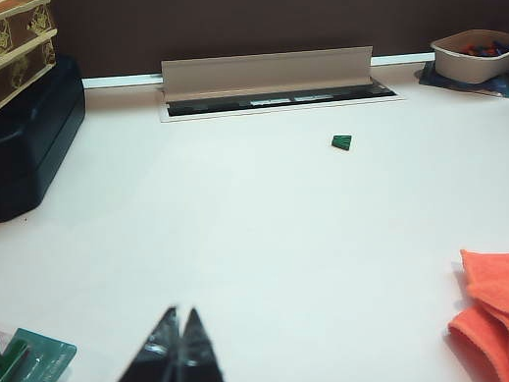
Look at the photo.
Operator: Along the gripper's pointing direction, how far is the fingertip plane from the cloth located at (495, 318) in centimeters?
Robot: 16.5 centimeters
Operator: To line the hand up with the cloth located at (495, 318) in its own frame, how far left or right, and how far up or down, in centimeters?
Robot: right 20.8 centimeters and down 19.0 centimeters
